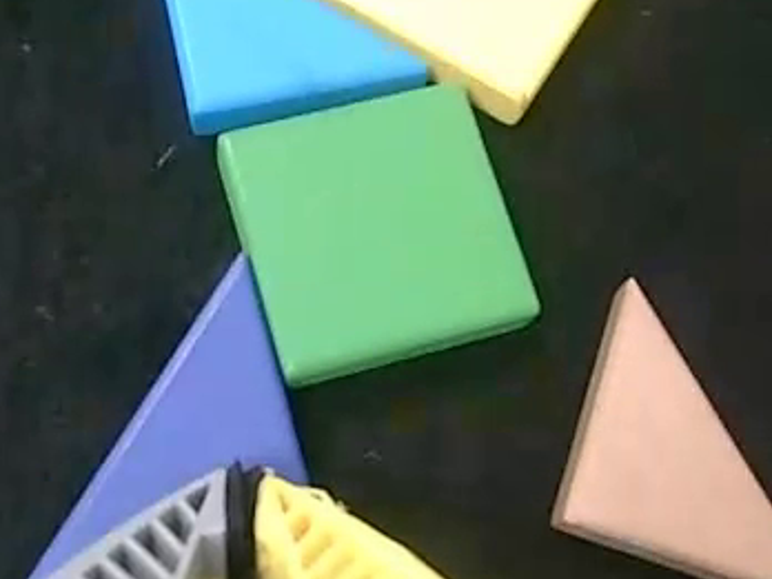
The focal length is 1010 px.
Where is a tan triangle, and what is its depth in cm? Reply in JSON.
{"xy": [662, 489], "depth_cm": 12.7}
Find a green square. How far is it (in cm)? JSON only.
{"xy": [367, 207], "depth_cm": 13.5}
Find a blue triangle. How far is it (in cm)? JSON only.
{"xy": [214, 411], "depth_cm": 12.6}
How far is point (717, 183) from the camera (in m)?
0.148
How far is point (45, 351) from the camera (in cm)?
13.7
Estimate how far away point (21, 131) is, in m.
0.147
